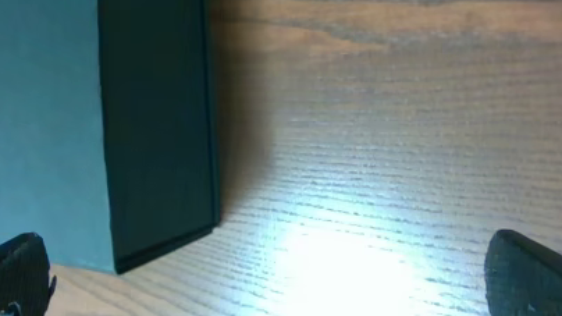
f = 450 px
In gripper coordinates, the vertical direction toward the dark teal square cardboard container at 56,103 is down.
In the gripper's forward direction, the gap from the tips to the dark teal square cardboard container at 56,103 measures 12.6 centimeters.
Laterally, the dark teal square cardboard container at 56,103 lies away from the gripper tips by 10.0 centimeters left.
